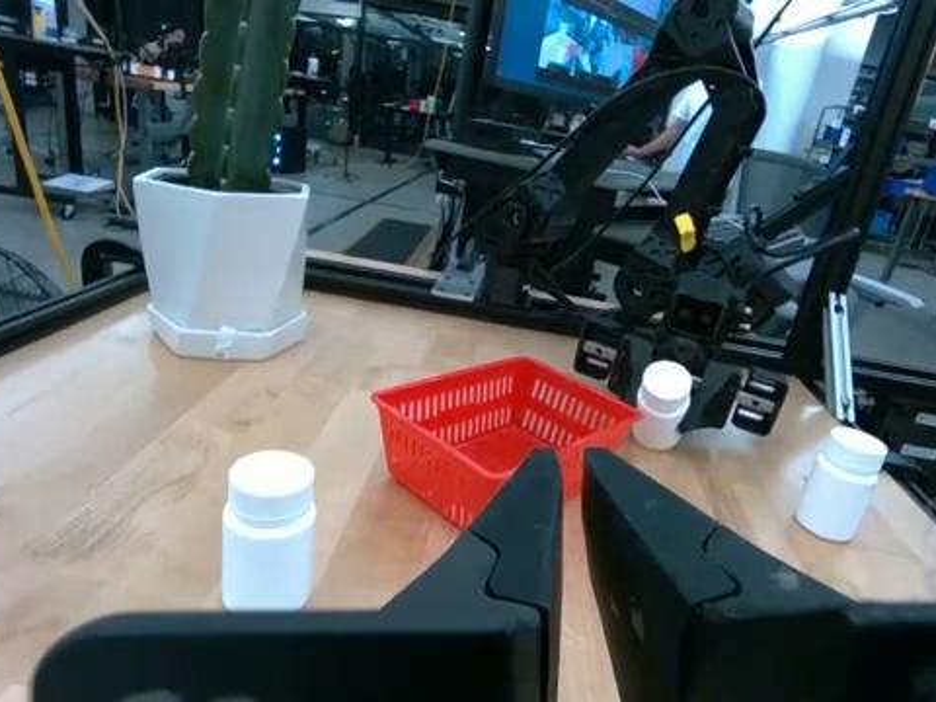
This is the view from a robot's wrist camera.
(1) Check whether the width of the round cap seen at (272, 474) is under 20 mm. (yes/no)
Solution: no
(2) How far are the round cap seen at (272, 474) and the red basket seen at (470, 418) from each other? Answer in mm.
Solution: A string stretched from the round cap seen at (272, 474) to the red basket seen at (470, 418) would measure 204 mm.
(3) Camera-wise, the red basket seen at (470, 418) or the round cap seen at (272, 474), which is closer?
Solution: In the comparison between the red basket seen at (470, 418) and the round cap seen at (272, 474), the closer to the camera is the round cap.
